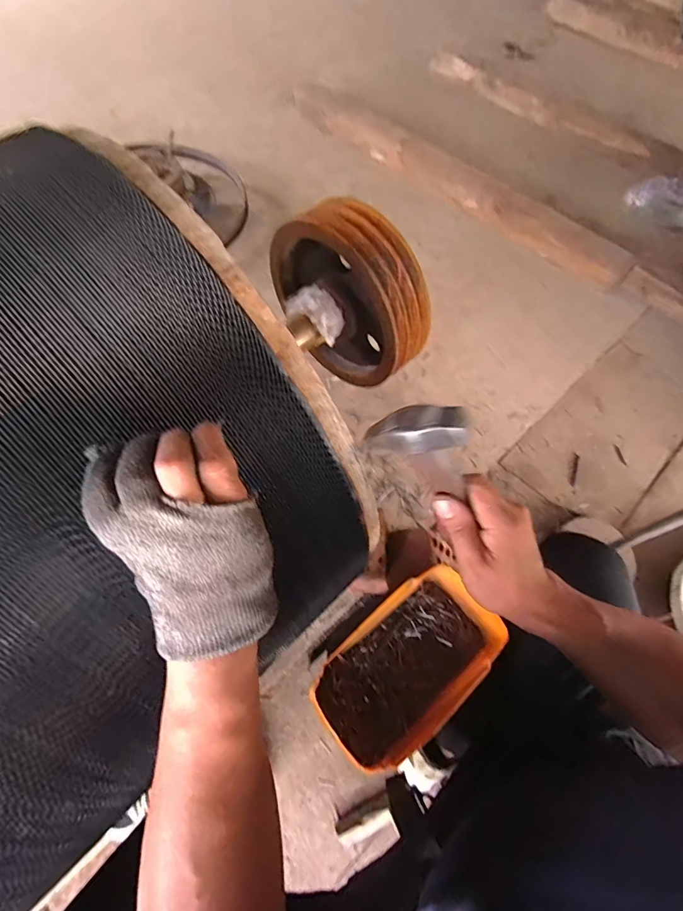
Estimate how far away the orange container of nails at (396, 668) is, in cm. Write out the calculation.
Edges: (474, 600), (337, 743)
Actual span ≈ 22.5 cm
Span in pixels = √((474 − 337)² + (743 − 600)²) = 198 px
Focal length ≈ 440 px
Depth = focal length × actual span / span in pixels = 440 × 22.5 / 198 = 50.0 cm
